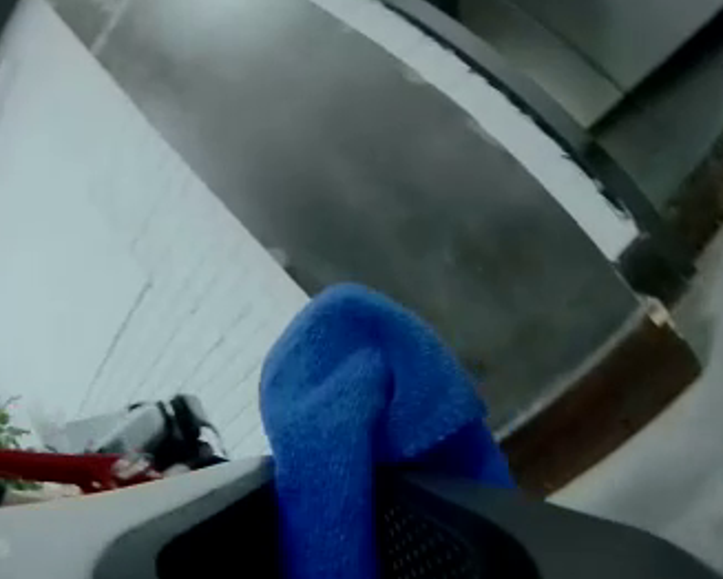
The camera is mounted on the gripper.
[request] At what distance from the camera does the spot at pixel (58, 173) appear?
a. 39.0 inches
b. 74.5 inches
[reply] a
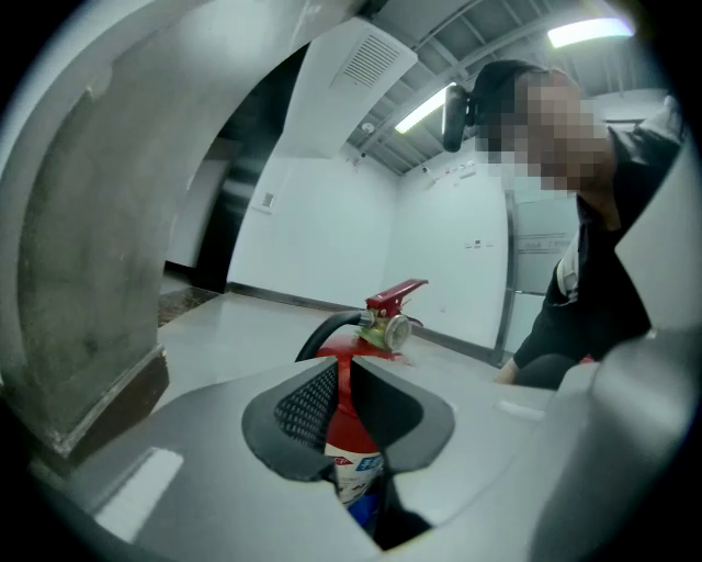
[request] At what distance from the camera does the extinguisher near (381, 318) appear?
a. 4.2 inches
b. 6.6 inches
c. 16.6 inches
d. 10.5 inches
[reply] b
